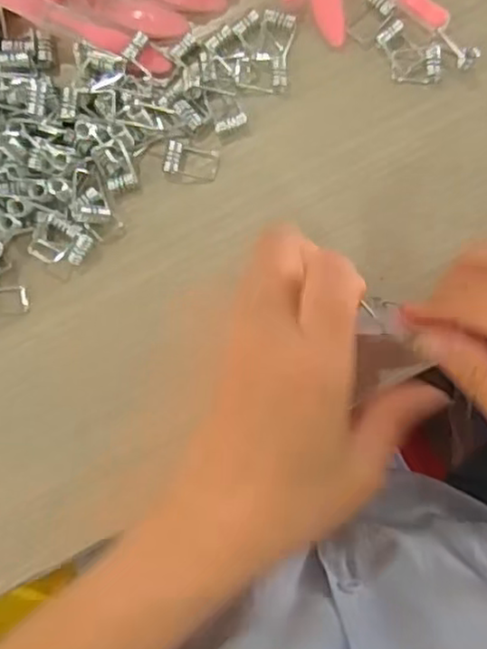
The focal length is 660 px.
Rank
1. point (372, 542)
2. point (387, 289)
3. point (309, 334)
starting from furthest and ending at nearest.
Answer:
point (372, 542) > point (387, 289) > point (309, 334)

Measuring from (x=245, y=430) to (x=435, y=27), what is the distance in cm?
20.2

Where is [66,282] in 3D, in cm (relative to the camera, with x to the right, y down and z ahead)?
(-7.6, -1.8, 30.2)

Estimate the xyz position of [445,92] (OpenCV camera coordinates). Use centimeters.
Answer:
(9.4, -10.6, 29.7)

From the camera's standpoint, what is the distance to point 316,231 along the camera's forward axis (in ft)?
0.97

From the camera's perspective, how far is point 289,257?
0.25 m

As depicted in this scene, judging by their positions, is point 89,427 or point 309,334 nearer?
point 309,334

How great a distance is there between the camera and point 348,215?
0.29 m

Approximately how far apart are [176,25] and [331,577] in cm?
26.8

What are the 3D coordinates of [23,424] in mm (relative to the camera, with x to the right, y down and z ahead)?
(-94, 44, 301)

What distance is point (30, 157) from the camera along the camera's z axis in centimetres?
29.3

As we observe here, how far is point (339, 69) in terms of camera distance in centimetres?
29.9

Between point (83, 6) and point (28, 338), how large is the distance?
0.14 meters

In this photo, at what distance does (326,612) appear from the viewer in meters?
0.28

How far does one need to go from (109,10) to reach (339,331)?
0.18 metres

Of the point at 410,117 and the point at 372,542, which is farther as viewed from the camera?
the point at 372,542

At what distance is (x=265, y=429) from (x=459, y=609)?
0.12 metres

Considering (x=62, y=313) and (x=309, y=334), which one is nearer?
(x=309, y=334)

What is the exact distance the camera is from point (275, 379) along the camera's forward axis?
0.749ft

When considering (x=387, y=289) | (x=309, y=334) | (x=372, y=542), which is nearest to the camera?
(x=309, y=334)

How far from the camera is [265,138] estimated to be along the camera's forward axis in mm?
300

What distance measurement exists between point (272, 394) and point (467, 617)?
0.13 metres

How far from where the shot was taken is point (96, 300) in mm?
301
